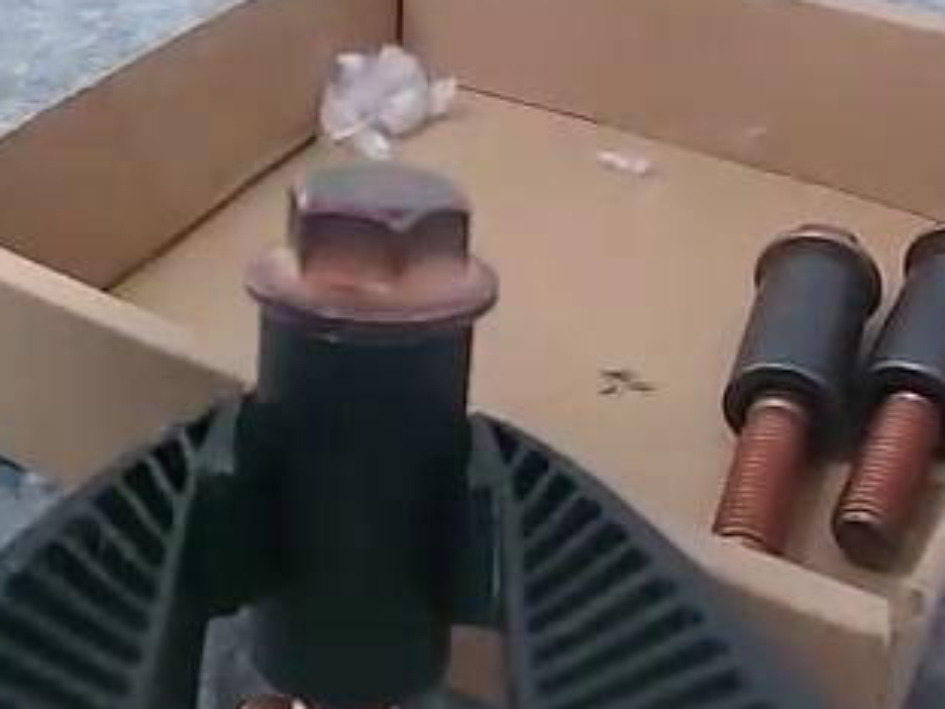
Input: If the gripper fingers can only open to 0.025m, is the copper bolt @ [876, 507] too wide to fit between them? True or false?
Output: False.
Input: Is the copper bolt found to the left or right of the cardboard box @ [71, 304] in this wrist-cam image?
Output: Right.
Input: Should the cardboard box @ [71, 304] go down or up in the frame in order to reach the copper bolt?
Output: Down.
